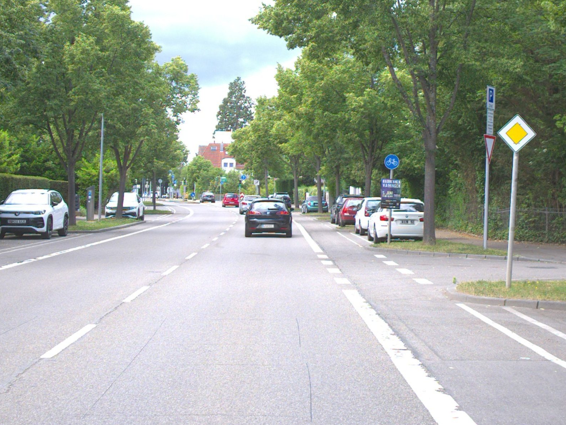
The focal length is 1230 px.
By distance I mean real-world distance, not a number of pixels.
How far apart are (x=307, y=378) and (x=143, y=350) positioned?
7.46 ft

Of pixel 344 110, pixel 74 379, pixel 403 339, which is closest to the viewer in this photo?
pixel 74 379

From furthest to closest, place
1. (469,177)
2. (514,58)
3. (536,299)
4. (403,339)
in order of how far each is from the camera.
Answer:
(469,177)
(514,58)
(536,299)
(403,339)

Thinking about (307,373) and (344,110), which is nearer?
(307,373)

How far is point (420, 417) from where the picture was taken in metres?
8.56

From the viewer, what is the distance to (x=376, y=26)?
99.0 ft

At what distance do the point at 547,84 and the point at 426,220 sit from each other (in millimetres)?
6160

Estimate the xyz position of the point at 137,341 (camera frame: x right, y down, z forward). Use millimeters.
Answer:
(-1522, 1339, 12850)

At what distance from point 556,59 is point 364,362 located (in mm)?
26853

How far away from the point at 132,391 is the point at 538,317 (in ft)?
24.6

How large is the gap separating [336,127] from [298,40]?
61.6 ft

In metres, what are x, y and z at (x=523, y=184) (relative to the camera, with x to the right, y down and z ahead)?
(8.06, -0.92, 41.13)

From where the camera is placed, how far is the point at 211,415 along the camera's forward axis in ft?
27.9

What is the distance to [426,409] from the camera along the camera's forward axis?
890cm

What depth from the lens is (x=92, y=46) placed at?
45940mm

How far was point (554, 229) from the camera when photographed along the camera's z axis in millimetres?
37304

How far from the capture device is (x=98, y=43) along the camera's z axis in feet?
150

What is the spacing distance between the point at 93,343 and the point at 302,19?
68.6 feet

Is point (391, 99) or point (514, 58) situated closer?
point (514, 58)

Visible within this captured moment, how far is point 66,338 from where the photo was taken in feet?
42.6

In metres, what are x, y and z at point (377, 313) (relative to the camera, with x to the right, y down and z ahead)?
(1.23, 1.32, 16.09)

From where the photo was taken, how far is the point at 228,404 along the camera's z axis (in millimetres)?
8958

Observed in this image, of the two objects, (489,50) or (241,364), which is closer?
(241,364)
